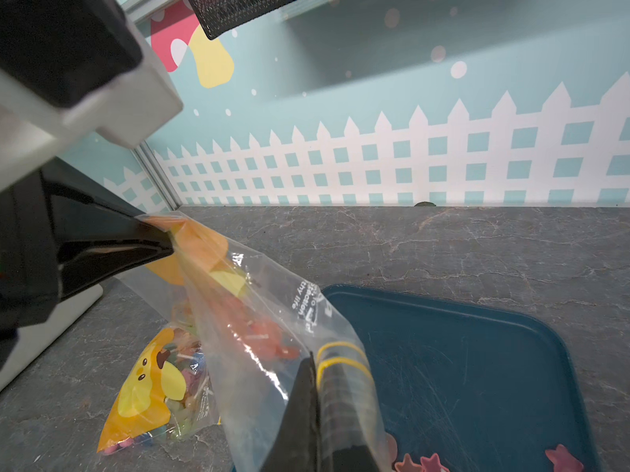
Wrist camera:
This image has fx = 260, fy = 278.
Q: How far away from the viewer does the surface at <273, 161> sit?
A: Around 627 mm.
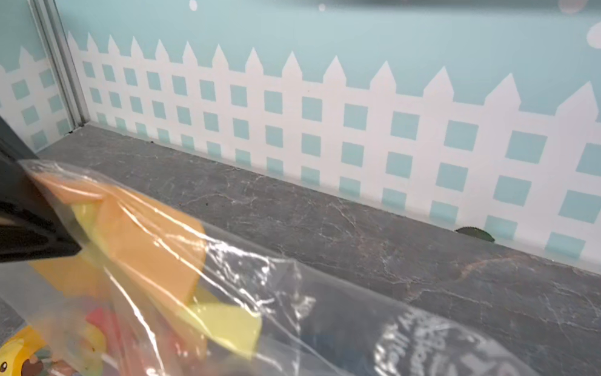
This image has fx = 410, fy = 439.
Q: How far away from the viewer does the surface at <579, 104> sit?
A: Around 449 mm.
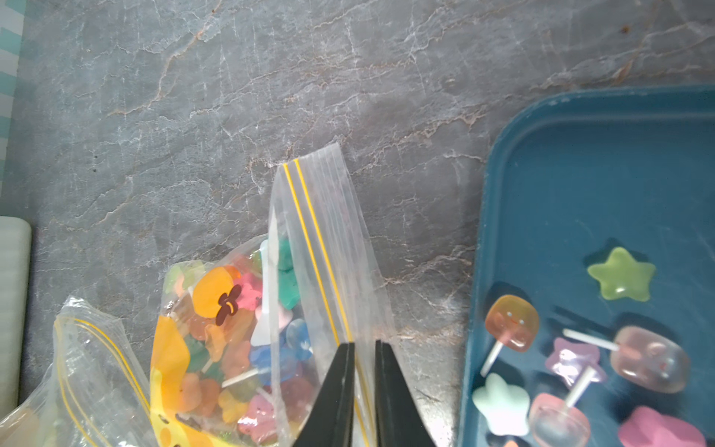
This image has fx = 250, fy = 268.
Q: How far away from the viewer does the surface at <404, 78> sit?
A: Around 157 mm.
